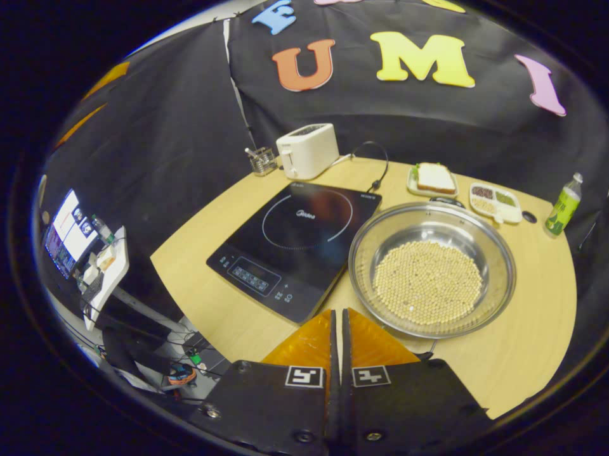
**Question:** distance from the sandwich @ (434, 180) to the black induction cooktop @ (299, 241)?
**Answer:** About 16.0 in.

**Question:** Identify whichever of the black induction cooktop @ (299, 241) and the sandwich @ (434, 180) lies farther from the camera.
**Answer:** The sandwich.

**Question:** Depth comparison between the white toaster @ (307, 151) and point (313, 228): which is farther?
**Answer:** The white toaster @ (307, 151).

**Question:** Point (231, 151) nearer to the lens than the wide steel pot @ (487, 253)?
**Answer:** No.

